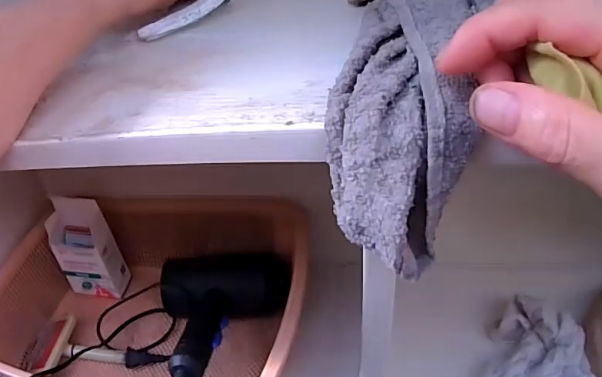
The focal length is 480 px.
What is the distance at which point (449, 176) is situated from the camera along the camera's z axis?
18.5 cm

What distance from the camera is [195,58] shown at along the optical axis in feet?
0.94

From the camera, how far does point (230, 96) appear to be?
236 mm

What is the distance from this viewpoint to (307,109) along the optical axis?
0.21 meters

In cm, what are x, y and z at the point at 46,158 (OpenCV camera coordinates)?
(-13.4, -1.7, 22.6)

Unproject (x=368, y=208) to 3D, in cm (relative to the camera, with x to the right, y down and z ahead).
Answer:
(2.7, 0.8, 18.7)

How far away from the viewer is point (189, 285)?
0.53 meters

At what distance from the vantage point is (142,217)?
2.013 ft

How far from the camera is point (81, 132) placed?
0.23 metres

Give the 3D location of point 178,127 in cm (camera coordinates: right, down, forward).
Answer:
(-5.7, -2.9, 21.7)

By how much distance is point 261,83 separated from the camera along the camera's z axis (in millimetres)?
245

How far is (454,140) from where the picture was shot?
7.09 inches
